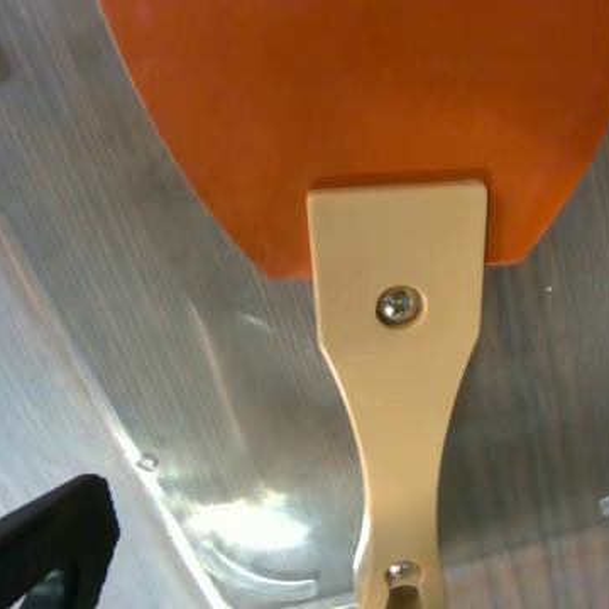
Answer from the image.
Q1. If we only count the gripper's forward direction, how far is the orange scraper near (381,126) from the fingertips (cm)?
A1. 3.2

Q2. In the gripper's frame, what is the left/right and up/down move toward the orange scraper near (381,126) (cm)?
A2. right: 0.2, then up: 5.9

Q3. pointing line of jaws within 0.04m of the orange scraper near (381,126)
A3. Nope.

